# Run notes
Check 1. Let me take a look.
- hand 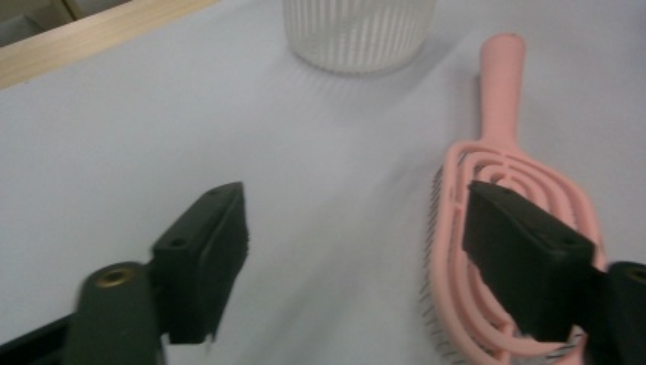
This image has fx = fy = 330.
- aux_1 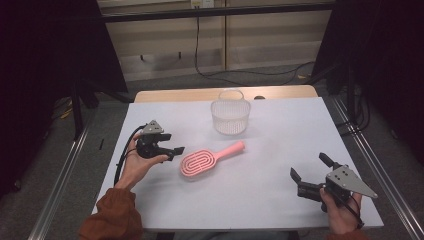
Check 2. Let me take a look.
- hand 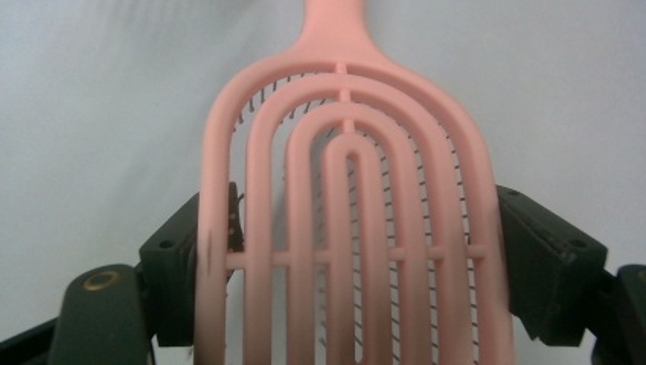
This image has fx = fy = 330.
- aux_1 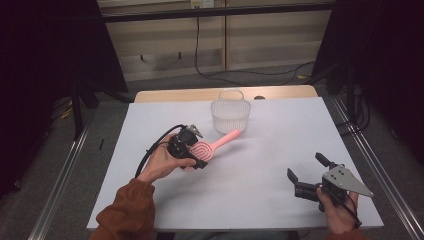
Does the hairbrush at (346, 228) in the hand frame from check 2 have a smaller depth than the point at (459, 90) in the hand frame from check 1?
Yep.
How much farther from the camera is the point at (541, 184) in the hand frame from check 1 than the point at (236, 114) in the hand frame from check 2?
10 cm.
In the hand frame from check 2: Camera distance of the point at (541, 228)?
7 cm.
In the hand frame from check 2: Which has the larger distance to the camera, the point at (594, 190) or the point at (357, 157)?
The point at (594, 190).
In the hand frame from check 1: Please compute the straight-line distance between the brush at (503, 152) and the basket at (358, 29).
12 cm.
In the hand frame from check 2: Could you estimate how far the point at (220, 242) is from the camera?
7 cm.
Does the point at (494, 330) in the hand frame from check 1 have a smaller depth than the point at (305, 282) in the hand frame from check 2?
Nope.
